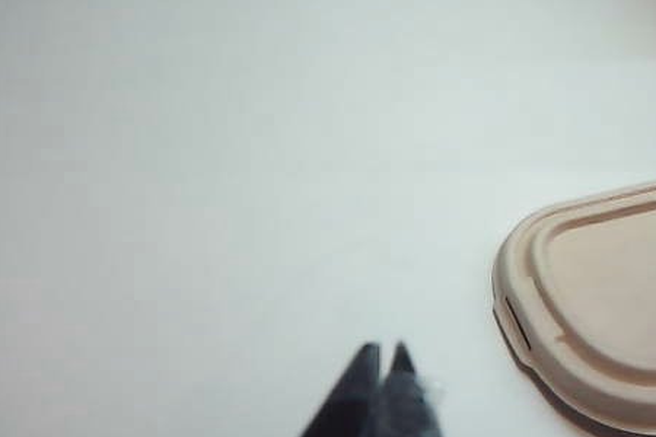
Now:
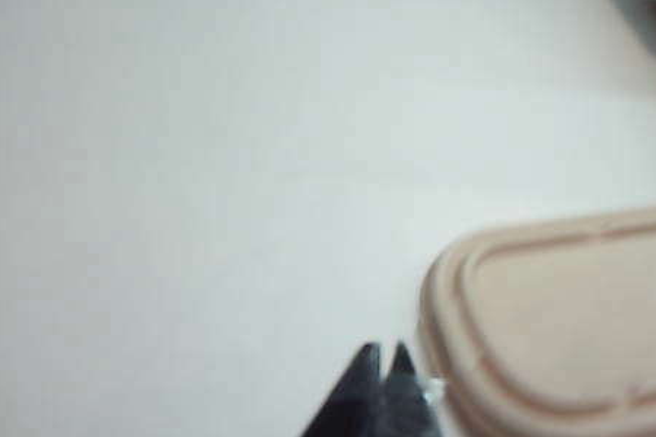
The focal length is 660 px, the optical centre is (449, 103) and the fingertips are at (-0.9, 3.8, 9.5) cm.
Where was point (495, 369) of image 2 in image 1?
[575, 342]
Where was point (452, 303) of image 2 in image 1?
[526, 281]
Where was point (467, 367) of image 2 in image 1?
[545, 343]
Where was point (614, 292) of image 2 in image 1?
out of view
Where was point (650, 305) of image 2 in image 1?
out of view
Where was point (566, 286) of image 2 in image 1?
[643, 253]
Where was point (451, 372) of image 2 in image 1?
[529, 349]
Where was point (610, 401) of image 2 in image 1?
out of view
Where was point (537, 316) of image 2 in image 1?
[615, 286]
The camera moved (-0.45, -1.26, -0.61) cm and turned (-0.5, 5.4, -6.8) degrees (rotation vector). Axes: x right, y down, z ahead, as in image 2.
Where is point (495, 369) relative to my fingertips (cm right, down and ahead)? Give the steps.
In image 1: (575, 342)
Lens distortion: small
Without the rotation = (575, 342) rotated by (0.5, -5.4, 6.8) degrees = (483, 342)
Disparity in y = 342 − 369 = -27 px
Pixels from centre = 342 − 103 = 239 px
Depth = (focal length × move down − pixels from centre × move ahead) ÷ disparity = (660 × (-1.26) − 239 × (-0.61)) ÷ (-27) = (-831.6 − (-145.79)) ÷ (-27) = -685.81 ÷ (-27) = 25.4 cm
Right of the camera = (x − centre x) × depth ÷ focal length = (495 − 449) × 25.4 ÷ 660 = 1.8 cm
Down from the camera = (y − centre y) × depth ÷ focal length = (369 − 103) × 25.4 ÷ 660 = 10.2 cm
Offset = (right, down, depth) − fingertips = (1.8, 10.2, 25.4) − (-0.9, 3.8, 9.5) = (2.7, 6.4, 15.9) cm
Between the fingers? no
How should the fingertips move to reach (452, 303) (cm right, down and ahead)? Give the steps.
In image 1: (526, 281)
Lens distortion: small
Without the rotation = (526, 281) rotated by (0.5, -5.4, 6.8) degrees = (442, 278)
Disparity in y = 278 − 303 = -25 px
Pixels from centre = 278 − 103 = 175 px
Depth = (focal length × move down − pixels from centre × move ahead) ÷ disparity = (660 × (-1.26) − 175 × (-0.61)) ÷ (-25) = (-831.6 − (-106.75)) ÷ (-25) = -724.85 ÷ (-25) = 29.0 cm
Right of the camera = (x − centre x) × depth ÷ focal length = (452 − 449) × 29.0 ÷ 660 = 0.1 cm
Down from the camera = (y − centre y) × depth ÷ focal length = (303 − 103) × 29.0 ÷ 660 = 8.8 cm
Offset = (right, down, depth) − fingertips = (0.1, 8.8, 29.0) − (-0.9, 3.8, 9.5) = (1.0, 5.0, 19.5) cm
Between the fingers? no
